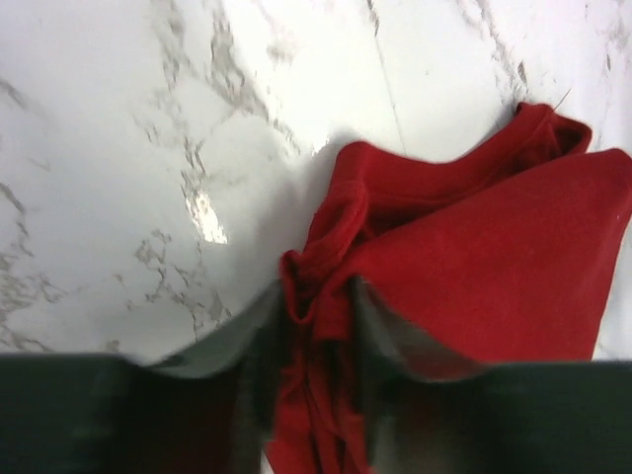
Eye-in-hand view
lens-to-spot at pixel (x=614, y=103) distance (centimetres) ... 31.6
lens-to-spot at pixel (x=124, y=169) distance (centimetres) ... 11.7
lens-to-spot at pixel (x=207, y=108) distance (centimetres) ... 12.9
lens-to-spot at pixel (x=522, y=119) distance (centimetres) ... 22.5
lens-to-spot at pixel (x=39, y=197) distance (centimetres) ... 10.6
